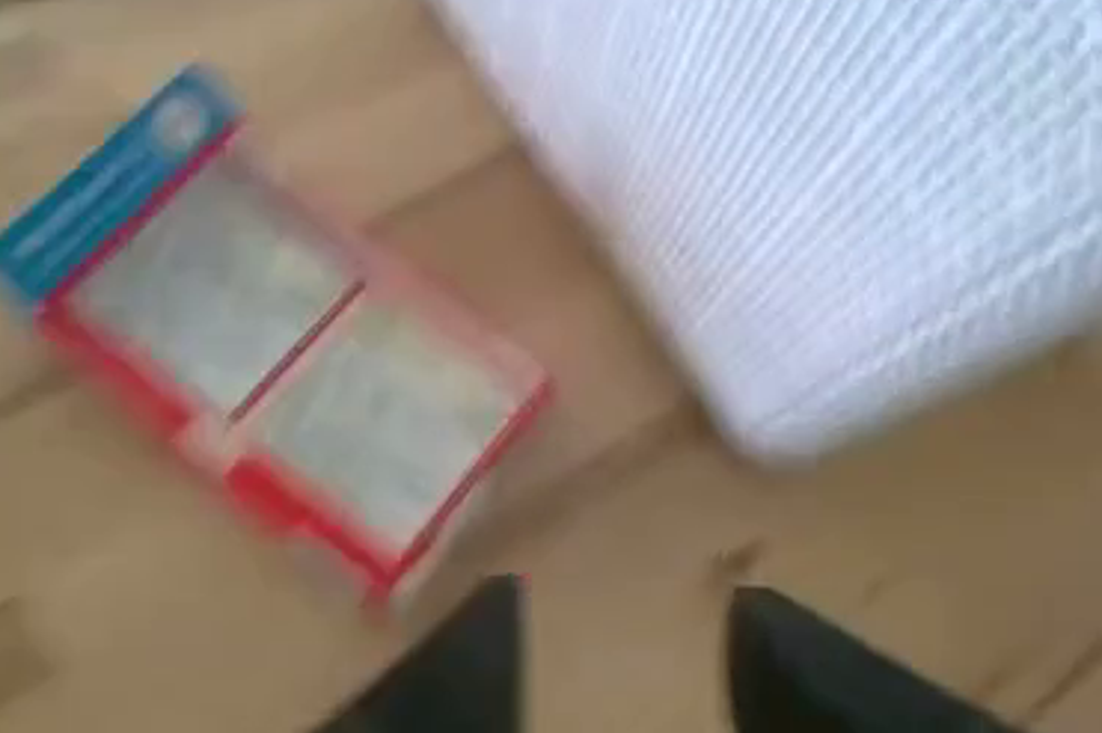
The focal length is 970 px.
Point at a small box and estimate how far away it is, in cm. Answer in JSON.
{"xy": [316, 378], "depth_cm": 25.8}
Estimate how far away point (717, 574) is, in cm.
27.9
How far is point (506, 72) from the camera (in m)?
0.29
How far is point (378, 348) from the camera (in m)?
0.26
